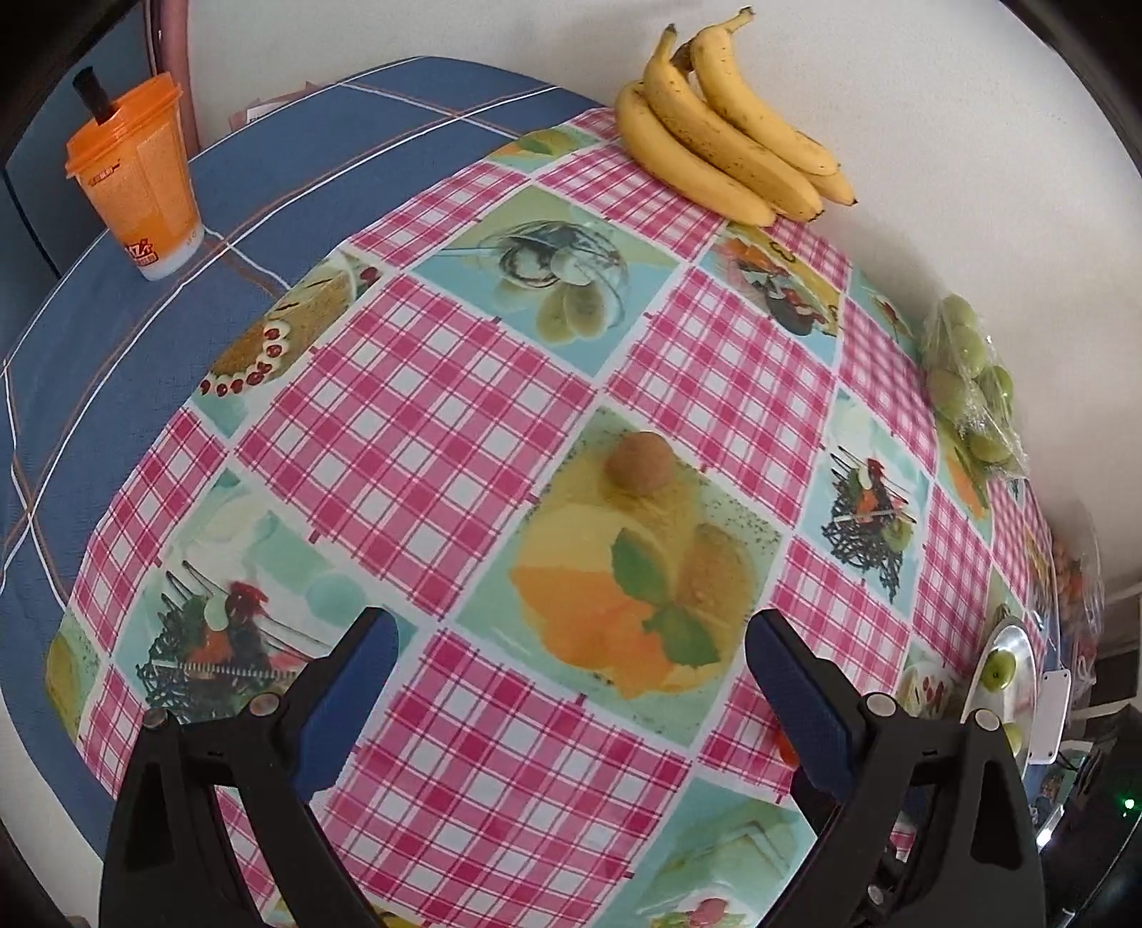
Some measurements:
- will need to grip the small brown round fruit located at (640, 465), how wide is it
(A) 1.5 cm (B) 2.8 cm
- (B) 2.8 cm
